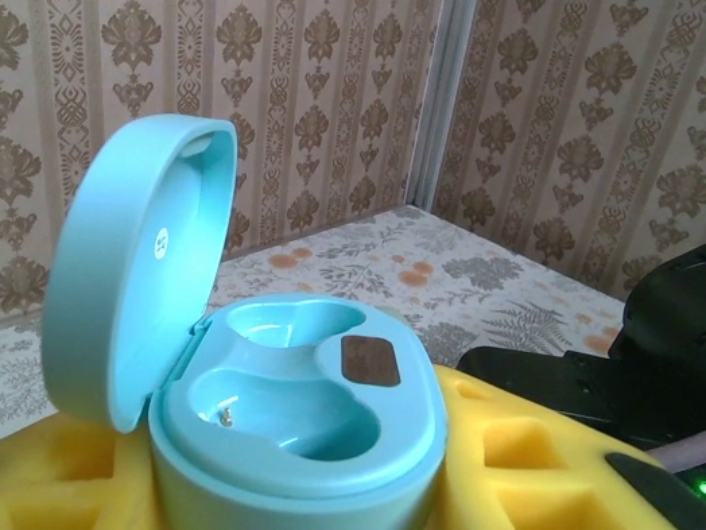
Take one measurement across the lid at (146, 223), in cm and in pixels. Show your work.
Physical size ≈ 3.9 cm
Edge pixels: (91, 418), (177, 115)
Apparent size = √((177 - 91)² + (418 - 115)²) = 315 px
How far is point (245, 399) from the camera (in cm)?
7.1
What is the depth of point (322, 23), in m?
0.736
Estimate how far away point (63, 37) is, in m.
0.527
